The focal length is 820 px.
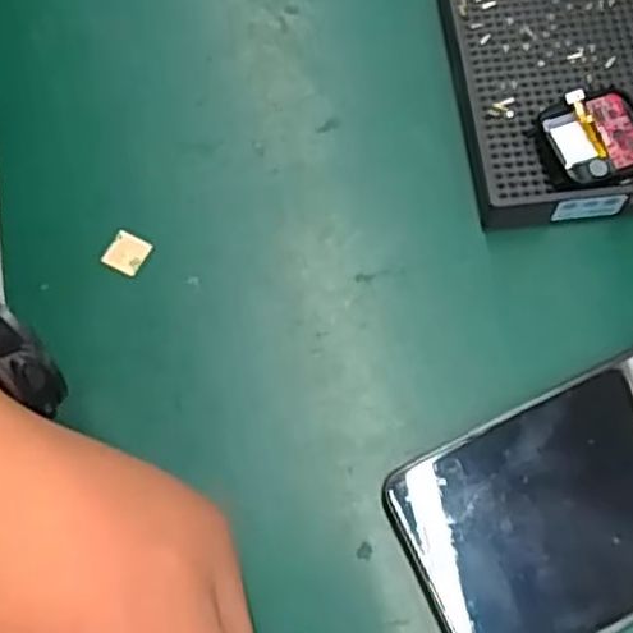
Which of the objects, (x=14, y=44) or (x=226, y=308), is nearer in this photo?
(x=226, y=308)

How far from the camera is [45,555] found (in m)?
0.186

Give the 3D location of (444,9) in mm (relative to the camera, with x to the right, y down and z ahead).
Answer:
(57, -137, 355)

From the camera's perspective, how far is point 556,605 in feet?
0.915

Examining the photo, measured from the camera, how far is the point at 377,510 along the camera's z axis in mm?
301

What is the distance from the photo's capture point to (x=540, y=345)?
1.024ft

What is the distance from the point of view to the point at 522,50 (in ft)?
1.123

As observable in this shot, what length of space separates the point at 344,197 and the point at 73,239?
4.40 inches

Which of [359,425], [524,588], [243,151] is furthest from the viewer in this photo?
[243,151]

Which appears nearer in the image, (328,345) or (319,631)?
(319,631)

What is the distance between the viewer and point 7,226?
345 millimetres

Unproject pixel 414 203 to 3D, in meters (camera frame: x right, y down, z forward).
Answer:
(0.041, -0.047, 0.335)

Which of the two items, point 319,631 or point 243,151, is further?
point 243,151

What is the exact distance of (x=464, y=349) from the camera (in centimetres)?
31.5

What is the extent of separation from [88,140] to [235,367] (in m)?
0.120

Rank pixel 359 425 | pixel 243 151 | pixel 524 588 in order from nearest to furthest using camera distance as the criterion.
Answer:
pixel 524 588 < pixel 359 425 < pixel 243 151

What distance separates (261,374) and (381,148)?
0.108 meters

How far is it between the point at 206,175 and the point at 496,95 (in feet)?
0.417

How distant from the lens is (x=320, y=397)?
31.5 centimetres

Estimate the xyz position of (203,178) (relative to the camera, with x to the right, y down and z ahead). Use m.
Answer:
(-0.047, -0.059, 0.345)

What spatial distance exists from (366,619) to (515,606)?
0.051 metres

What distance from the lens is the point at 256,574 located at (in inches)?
11.77

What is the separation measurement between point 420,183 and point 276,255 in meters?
0.066
